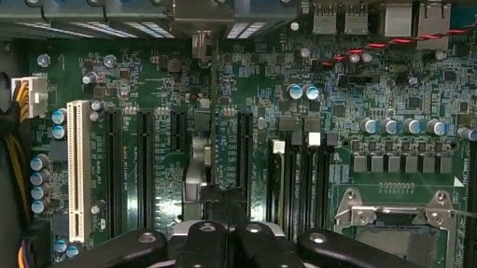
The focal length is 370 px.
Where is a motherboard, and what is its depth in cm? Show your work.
Position in the image: (354, 144)
Endpoints: (33, 126), (475, 144)
Apparent span = sqrt((475 - 33)^2 + (144 - 126)^2) = 442 px
True span: about 27.4 cm
Depth = focal length * true span / apparent span = 370 * 27.4 / 442 = 22.9 cm
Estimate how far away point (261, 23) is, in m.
0.13
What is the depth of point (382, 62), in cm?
22.2
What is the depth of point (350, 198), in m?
0.23
